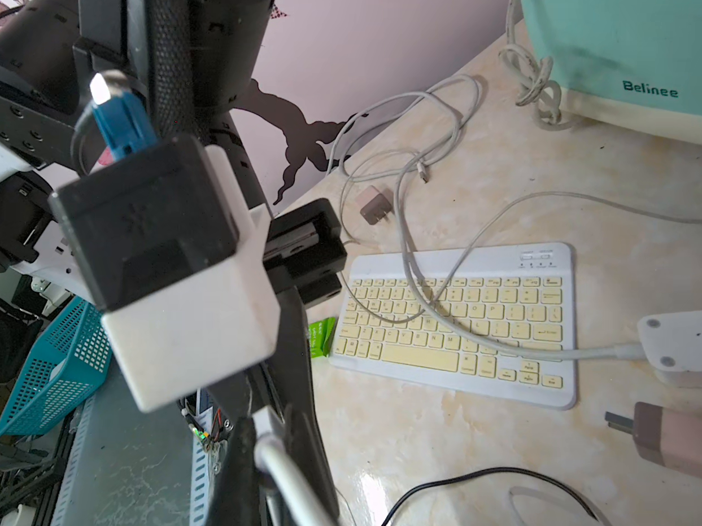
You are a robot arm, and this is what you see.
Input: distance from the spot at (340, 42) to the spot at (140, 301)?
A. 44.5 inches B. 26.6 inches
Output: B
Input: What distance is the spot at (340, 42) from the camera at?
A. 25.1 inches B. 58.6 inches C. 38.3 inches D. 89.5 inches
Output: A
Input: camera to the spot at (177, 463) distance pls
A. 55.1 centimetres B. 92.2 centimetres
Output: A
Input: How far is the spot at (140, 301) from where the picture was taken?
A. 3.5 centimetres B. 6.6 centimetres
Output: B
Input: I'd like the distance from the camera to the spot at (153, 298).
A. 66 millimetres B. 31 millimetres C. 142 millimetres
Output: A
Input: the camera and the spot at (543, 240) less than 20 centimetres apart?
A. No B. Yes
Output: A
